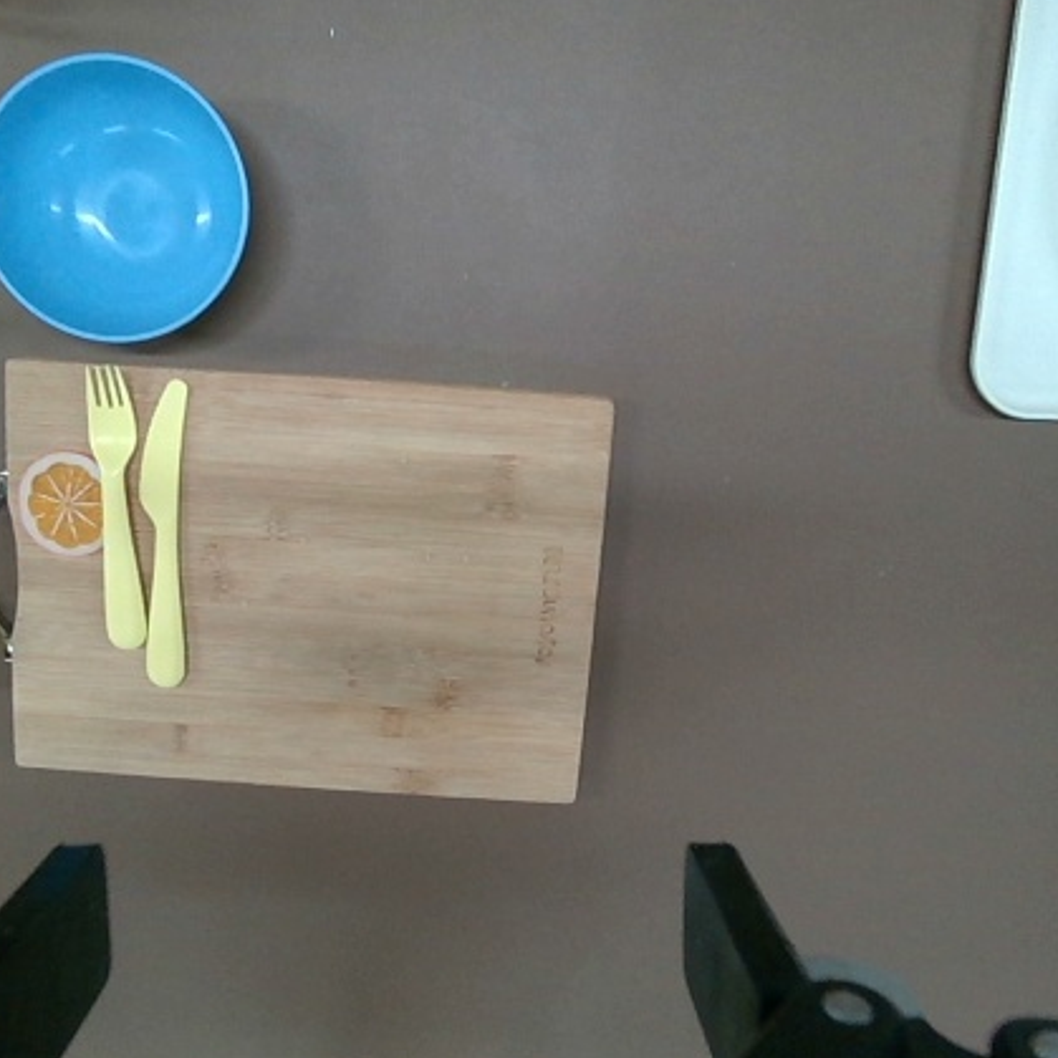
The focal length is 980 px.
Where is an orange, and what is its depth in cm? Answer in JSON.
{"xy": [61, 496], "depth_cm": 53.4}
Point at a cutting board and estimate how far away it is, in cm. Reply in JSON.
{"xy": [392, 541], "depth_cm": 54.1}
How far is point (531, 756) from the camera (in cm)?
56.7
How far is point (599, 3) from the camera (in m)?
0.501
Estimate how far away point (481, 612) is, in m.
0.550
